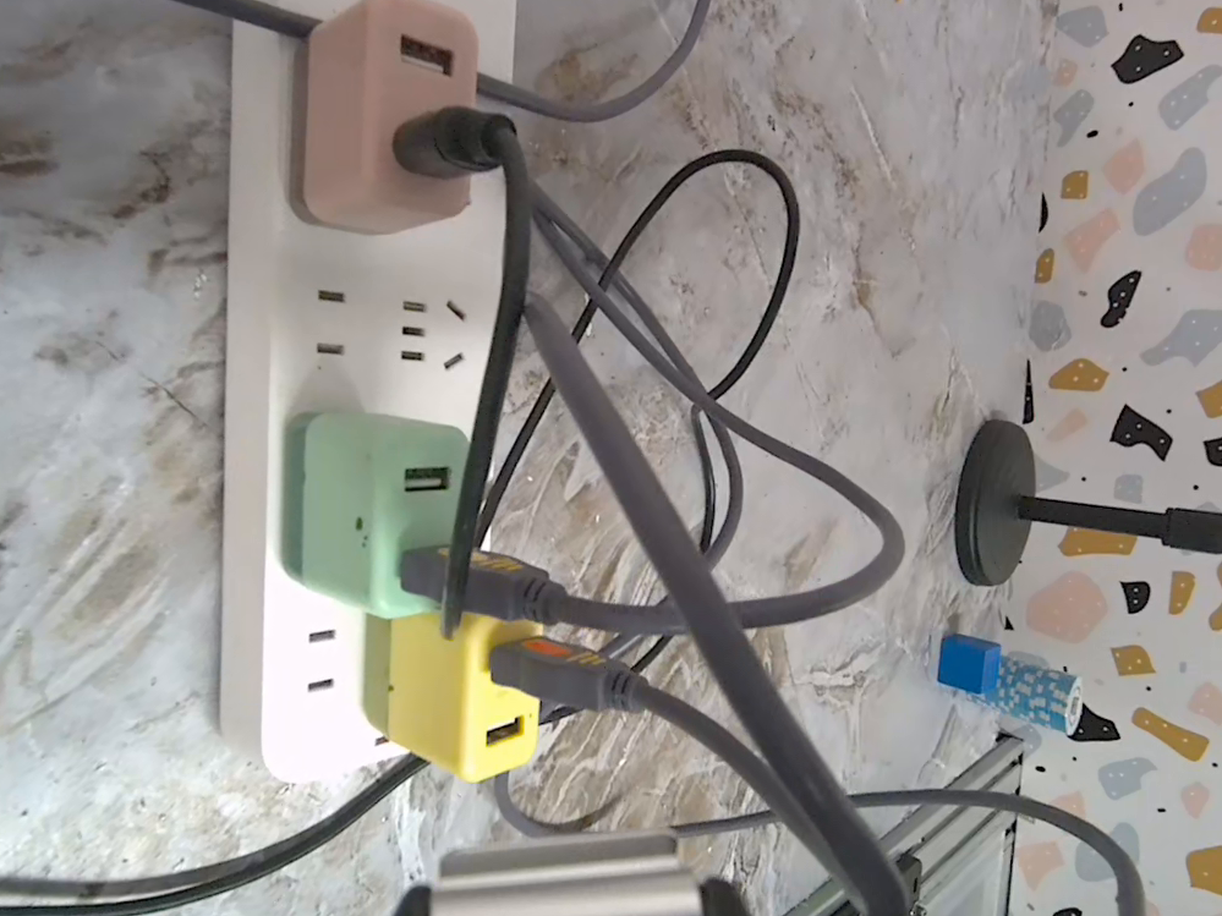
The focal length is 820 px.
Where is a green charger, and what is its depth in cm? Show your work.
Location: (371, 470)
Edges: (349, 603), (382, 415)
Size in pixels = sqrt((382 - 349)**2 + (603 - 415)**2) = 191 px
Actual size ~ 4.0 cm
Depth = focal length * actual size / size in pixels = 820 * 4.0 / 191 = 17.2 cm
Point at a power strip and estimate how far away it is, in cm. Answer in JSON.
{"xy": [355, 317], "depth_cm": 21.9}
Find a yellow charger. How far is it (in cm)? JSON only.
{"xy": [461, 719], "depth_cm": 20.0}
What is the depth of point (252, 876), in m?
0.240
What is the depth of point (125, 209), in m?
0.204
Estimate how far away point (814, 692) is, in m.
0.471
